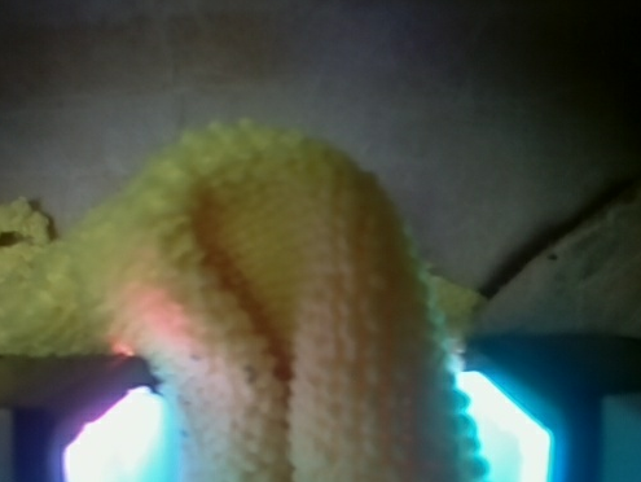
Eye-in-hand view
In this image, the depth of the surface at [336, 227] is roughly 6.1 cm.
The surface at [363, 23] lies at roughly 5.7 cm from the camera.
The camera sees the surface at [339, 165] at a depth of 6.3 cm.
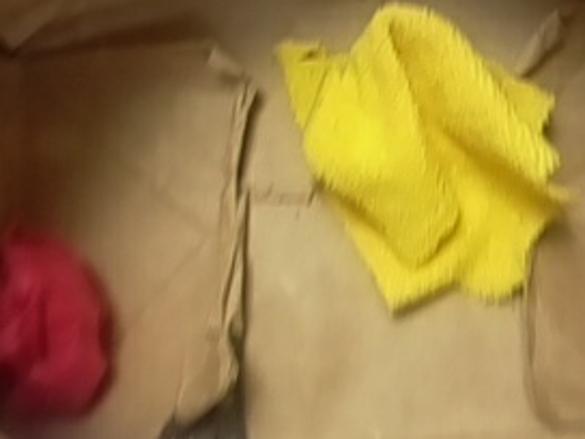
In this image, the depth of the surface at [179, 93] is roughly 27.2 cm.
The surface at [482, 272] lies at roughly 24.0 cm from the camera.
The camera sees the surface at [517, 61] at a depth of 25.1 cm.
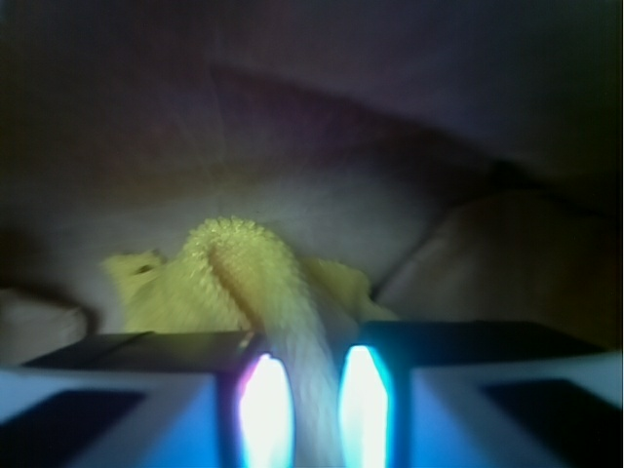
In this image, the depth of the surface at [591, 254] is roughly 8.9 cm.
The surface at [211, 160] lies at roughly 9.5 cm from the camera.
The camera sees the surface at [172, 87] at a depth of 7.4 cm.
